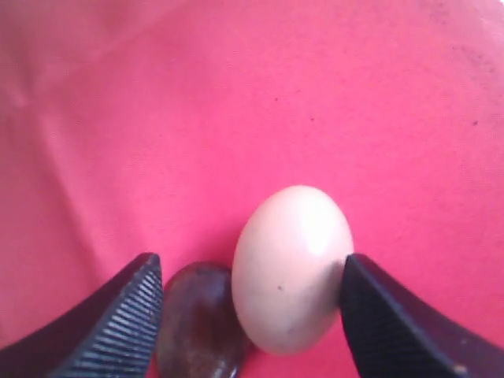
Question: Estimate the pale egg's position minus the fingertip point, component-wise along the camera axes x forward, y left, z up, in inches.
Answer: [-0.2, -0.5, 0.5]

